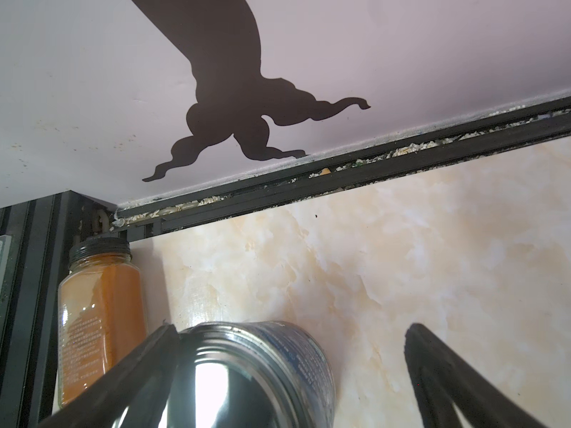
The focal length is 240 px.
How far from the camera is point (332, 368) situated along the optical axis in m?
0.186

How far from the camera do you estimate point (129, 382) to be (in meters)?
0.073

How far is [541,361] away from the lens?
6.74 inches

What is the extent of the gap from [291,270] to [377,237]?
7.9 centimetres

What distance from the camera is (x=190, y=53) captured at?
15.4cm

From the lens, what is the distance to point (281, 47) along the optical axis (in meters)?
0.161

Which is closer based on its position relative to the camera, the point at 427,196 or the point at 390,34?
the point at 390,34

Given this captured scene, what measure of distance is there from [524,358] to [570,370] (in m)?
0.029

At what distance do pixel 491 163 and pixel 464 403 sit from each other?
8.81 inches

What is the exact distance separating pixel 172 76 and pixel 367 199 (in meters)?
0.181

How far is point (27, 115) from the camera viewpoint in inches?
6.85

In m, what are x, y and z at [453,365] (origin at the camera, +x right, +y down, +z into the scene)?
(0.048, 0.040, 0.069)

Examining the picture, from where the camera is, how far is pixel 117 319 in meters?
0.182

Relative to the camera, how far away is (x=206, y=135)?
8.87 inches

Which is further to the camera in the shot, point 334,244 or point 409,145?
point 409,145

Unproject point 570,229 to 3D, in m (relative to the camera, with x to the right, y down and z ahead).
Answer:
(0.232, 0.012, 0.191)
